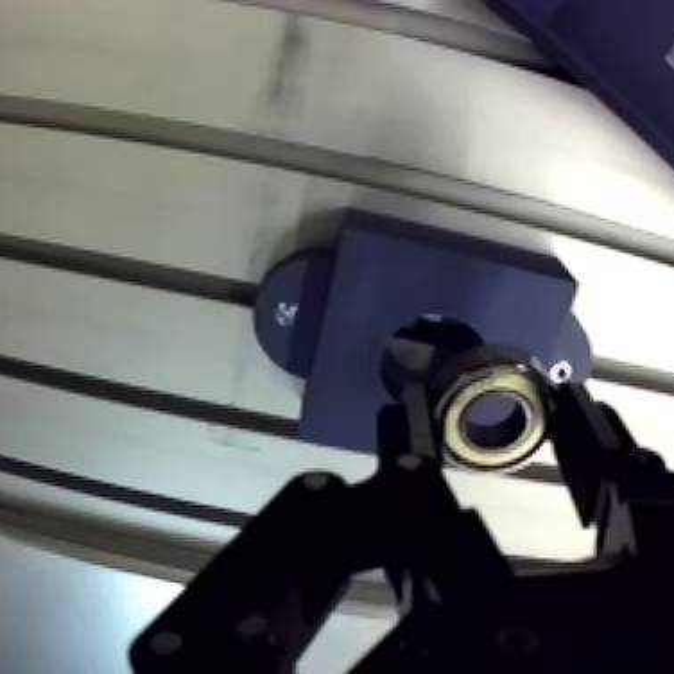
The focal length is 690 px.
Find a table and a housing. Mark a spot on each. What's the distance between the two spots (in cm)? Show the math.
Table: pixel (120, 196), depth ≈ 21.5 cm
Housing: pixel (371, 305), depth ≈ 20.8 cm
Difference across the image ≈ 9.2 cm
Depth difference = 21.5 - 20.8 = 0.7 cm
Distance = sqrt(difference across the image^2 + depth difference^2) = sqrt(9.2^2 + 0.7^2) = 9.2 cm
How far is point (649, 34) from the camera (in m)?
0.188
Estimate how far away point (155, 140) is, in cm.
21.3
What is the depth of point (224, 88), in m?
0.201
